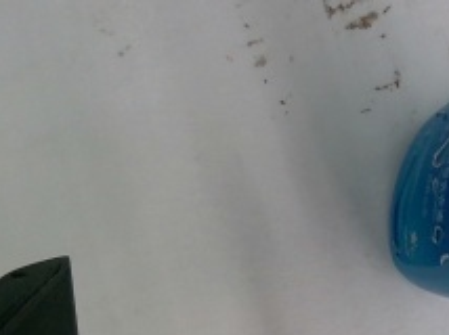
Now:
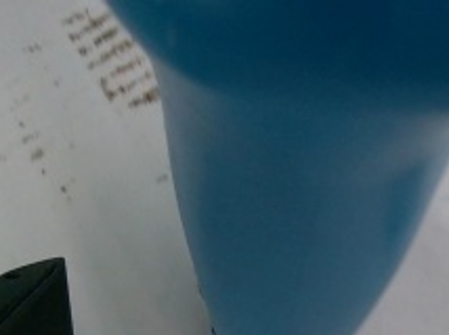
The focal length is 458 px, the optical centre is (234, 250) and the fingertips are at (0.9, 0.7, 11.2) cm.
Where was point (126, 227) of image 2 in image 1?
[331, 149]
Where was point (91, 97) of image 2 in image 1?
[312, 9]
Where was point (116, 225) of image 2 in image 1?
[323, 145]
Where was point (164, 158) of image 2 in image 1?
[372, 90]
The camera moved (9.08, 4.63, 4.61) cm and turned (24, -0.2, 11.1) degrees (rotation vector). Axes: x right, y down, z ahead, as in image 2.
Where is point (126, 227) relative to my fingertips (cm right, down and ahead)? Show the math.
Match in image 1: (331, 149)
Lens distortion: small
Without the rotation = (331, 149) rotated by (-24, 0.2, -11.1) degrees = (329, 326)
Shift in x = 329 - 126 = 203 px
Pixels from centre = 329 - 234 = 95 px
Depth = (focal length * move right - pixels from centre * move ahead) / shift = (458 * 9.08 - 95 * 4.61) / 203 = (4158.64 - 437.95) / 203 = 3720.69 / 203 = 18.3 cm
Right of the camera = (x - centre x) * depth / focal length = (126 - 234) * 18.3 / 458 = -4.3 cm
Down from the camera = (y - centre y) * depth / focal length = (227 - 250) * 18.3 / 458 = -0.9 cm
From the fingertips = (right, down, depth) - fingertips = (-4.3, -0.9, 18.3) - (0.9, 0.7, 11.2) = (-5.2, -1.6, 7.1) cm
Would closing now pinch that exact spot? no
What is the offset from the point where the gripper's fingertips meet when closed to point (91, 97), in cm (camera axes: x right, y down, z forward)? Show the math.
Match in image 1: (312, 9)
Lens distortion: small
Without the rotation = (312, 9) rotated by (-24, 0.2, -11.1) degrees = (279, 210)
Shift in x = 279 - 91 = 188 px
Pixels from centre = 279 - 234 = 45 px
Depth = (focal length * move right - pixels from centre * move ahead) / shift = (458 * 9.08 - 45 * 4.61) / 188 = (4158.64 - 207.45) / 188 = 3951.19 / 188 = 21.0 cm
Right of the camera = (x - centre x) * depth / focal length = (91 - 234) * 21.0 / 458 = -6.6 cm
Down from the camera = (y - centre y) * depth / focal length = (97 - 250) * 21.0 / 458 = -7.0 cm
From the fingertips = (right, down, depth) - fingertips = (-6.6, -7.0, 21.0) - (0.9, 0.7, 11.2) = (-7.5, -7.7, 9.8) cm
Would closing now pinch that exact spot? no
